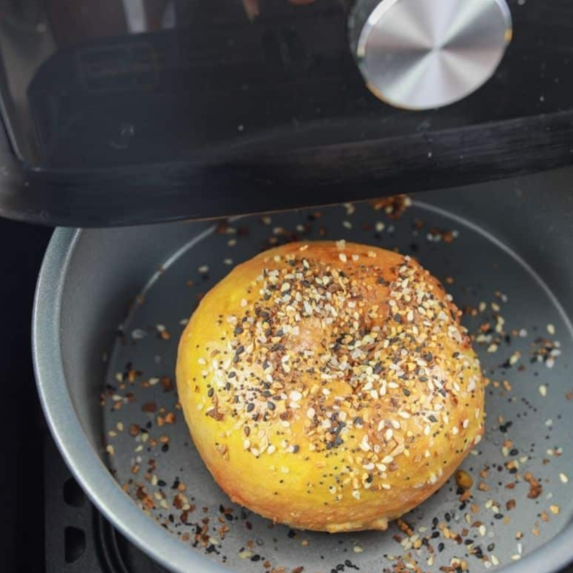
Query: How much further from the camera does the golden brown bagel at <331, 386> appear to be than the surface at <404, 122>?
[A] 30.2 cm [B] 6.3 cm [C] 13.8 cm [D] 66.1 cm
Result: [B]
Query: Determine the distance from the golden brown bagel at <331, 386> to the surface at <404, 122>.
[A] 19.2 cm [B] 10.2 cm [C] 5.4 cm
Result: [B]
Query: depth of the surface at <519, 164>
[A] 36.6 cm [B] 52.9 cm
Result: [A]
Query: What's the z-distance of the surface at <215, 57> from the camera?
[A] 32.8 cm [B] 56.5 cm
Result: [A]
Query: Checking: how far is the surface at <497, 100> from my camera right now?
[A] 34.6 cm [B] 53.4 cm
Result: [A]
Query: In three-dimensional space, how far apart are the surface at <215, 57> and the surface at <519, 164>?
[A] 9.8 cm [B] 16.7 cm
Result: [A]
